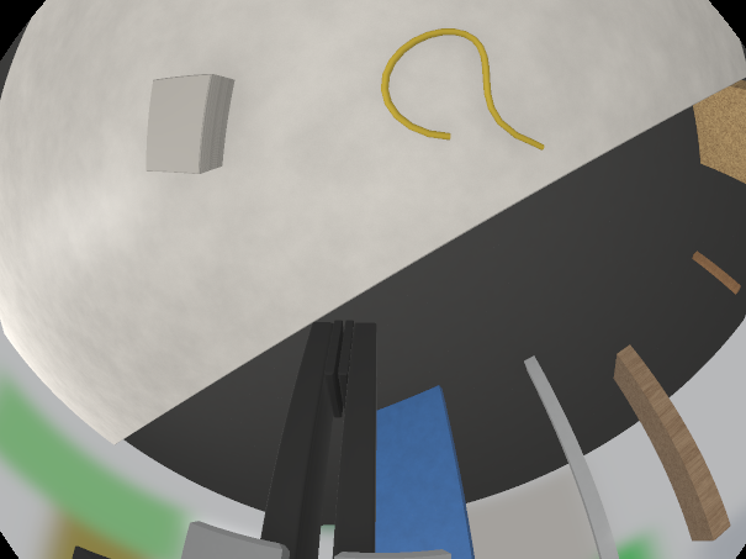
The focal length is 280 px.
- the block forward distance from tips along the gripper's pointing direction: 9.3 cm
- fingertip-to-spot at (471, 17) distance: 21.5 cm
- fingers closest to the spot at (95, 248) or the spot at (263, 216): the spot at (263, 216)
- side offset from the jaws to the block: left: 10.6 cm
